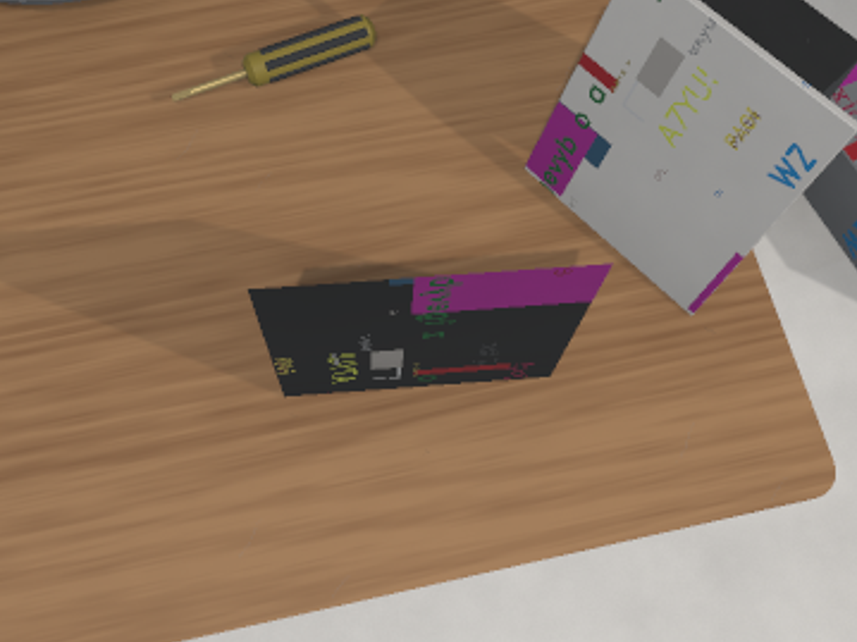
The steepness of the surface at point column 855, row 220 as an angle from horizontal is 90 degrees.
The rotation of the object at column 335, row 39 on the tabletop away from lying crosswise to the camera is 24 degrees.
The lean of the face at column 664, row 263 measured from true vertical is 17 degrees.
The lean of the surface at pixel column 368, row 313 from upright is 0 degrees.
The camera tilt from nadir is 20 degrees.
